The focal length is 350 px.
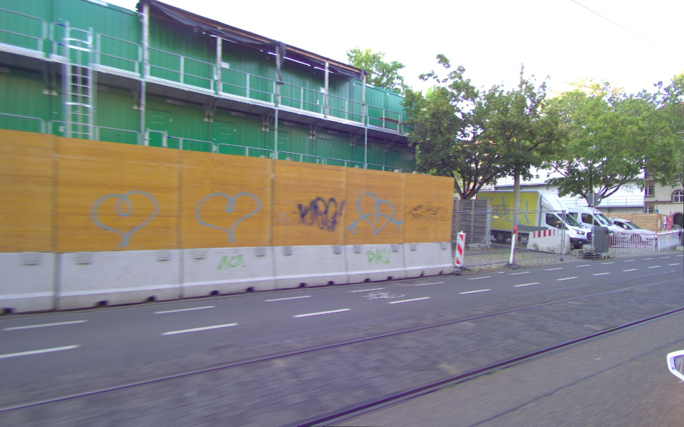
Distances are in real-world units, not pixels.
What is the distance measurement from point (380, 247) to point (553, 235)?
1266 centimetres

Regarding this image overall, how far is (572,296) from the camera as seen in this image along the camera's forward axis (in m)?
7.38

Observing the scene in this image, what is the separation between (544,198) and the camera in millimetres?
20883

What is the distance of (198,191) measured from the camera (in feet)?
24.7

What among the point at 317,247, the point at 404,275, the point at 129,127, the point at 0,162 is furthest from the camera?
the point at 129,127

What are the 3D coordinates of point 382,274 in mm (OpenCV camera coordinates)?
(1052, 1596, 9878)

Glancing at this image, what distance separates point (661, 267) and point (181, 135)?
58.0ft

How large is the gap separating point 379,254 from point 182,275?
5.12 meters

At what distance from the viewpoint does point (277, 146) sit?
16.0 metres

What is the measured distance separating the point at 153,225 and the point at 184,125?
7923 millimetres

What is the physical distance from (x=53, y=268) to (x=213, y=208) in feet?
9.63

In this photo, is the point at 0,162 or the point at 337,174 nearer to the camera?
the point at 0,162

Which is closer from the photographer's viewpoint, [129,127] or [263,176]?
[263,176]

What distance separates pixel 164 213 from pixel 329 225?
3.85 meters

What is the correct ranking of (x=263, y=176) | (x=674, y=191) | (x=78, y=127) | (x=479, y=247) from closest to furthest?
(x=263, y=176)
(x=78, y=127)
(x=479, y=247)
(x=674, y=191)

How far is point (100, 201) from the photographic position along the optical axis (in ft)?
21.7

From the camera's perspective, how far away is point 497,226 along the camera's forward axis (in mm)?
23149

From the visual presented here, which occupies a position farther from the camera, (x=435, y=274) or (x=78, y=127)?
(x=78, y=127)

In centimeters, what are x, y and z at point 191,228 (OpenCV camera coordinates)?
(-327, 26, 751)

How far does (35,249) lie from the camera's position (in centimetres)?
615

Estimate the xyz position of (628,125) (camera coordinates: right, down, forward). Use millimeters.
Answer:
(18114, -5580, 22367)

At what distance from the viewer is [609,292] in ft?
25.1

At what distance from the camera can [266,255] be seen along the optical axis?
27.1ft
